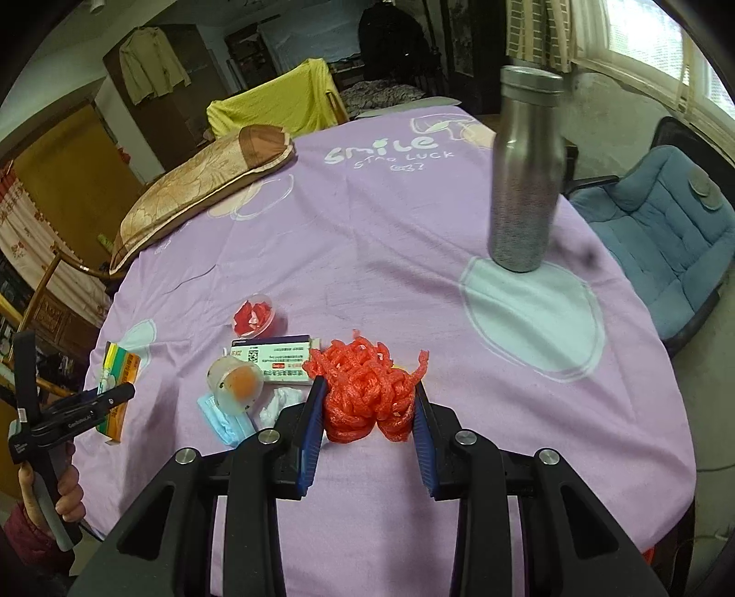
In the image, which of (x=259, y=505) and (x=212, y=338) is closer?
(x=259, y=505)

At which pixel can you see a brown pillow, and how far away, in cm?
[202,184], 53.6 cm

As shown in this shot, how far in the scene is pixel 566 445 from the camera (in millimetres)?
172

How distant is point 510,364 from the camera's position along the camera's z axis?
0.742 feet

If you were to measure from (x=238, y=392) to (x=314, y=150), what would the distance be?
58.0 centimetres

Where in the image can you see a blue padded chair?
(653, 230)

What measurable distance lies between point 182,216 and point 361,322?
57.1 cm

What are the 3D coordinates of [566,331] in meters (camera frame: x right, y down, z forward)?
(0.190, 0.016, 0.223)

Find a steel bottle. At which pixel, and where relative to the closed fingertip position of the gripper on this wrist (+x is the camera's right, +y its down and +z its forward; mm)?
(526, 184), offset (135, -149, 68)

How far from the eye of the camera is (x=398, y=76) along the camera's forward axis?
6.972 feet

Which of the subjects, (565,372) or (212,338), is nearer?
(565,372)

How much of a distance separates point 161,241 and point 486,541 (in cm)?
80.1

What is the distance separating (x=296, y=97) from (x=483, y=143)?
955mm

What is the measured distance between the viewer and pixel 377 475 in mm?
204

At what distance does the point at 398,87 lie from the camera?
1918 millimetres

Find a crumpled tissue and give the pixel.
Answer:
[276, 404]

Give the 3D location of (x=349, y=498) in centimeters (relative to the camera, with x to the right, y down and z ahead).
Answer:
(-1.5, 15.0, 19.7)

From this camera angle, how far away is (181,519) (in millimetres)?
40

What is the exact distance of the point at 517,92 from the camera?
0.464 ft

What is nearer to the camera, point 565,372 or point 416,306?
point 565,372

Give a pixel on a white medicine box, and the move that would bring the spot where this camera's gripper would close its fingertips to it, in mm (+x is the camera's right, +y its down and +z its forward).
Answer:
(276, 363), offset (-90, 11, 133)

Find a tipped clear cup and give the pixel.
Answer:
[237, 386]

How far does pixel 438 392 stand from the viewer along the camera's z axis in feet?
0.760
